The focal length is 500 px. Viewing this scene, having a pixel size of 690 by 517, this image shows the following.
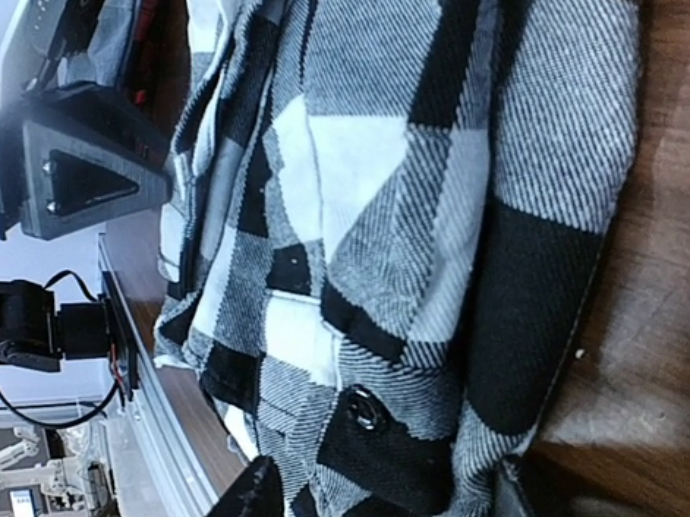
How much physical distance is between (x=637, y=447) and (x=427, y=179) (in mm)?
59

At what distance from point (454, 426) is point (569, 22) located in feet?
0.257

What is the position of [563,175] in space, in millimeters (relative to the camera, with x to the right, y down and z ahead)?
(33, -12, 70)

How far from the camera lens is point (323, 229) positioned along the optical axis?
123mm

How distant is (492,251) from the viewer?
81 mm

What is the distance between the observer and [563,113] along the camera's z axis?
0.232 ft

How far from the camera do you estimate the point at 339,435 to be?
11.1cm

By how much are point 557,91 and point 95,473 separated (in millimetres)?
1432

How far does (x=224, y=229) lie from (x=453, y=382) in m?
0.096

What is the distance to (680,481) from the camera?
0.209 feet

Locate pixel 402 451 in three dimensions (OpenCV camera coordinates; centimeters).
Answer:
(1.2, 4.1, 10.0)

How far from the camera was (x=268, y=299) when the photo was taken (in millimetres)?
146

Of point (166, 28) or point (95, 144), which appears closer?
point (95, 144)

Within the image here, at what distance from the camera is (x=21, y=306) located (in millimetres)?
429

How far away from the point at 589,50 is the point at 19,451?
148.8 centimetres

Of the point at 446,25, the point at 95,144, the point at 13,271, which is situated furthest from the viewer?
the point at 13,271

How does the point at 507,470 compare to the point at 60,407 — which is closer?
the point at 507,470

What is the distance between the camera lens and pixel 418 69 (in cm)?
9.8

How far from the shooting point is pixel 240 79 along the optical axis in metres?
0.149

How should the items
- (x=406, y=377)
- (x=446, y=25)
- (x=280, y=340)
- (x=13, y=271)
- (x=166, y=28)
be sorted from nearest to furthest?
(x=446, y=25), (x=406, y=377), (x=280, y=340), (x=166, y=28), (x=13, y=271)

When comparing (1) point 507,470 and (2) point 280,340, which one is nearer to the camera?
(1) point 507,470

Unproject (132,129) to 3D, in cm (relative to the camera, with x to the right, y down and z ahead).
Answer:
(-11.7, -6.8, 24.8)

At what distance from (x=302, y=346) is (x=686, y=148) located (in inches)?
4.04
